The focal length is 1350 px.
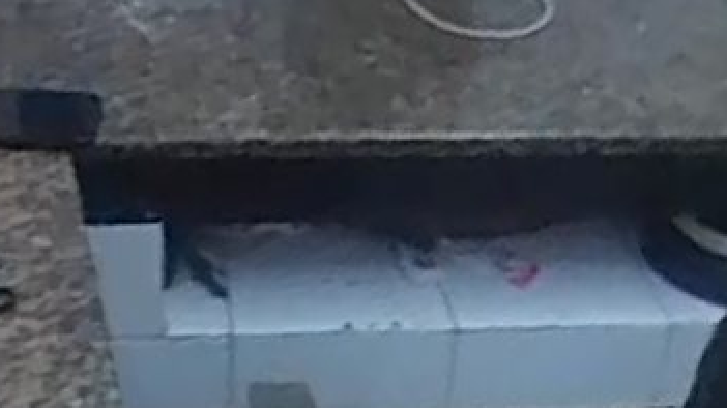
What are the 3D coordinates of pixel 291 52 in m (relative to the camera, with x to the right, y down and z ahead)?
(-0.065, -0.135, 1.206)

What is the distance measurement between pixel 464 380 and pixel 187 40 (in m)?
0.40

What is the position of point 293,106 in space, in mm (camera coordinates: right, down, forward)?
(-59, -81, 1119)

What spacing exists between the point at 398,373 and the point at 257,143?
11.39 inches

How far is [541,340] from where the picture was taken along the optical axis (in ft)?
4.10

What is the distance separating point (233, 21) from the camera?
124.0 cm

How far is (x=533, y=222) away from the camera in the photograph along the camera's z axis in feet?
4.05

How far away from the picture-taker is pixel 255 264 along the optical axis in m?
1.23

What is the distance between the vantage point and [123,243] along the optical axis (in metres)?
1.11

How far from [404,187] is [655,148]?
21.1cm

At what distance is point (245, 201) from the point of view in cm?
112.6

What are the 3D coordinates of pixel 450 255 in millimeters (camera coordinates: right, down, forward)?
(80, 48, 1270)

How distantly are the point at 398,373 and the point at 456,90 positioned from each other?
0.27 m

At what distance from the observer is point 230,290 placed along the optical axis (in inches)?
48.14

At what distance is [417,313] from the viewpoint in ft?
4.04

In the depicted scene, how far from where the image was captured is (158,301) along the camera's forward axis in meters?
1.17

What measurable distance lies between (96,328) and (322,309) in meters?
0.38
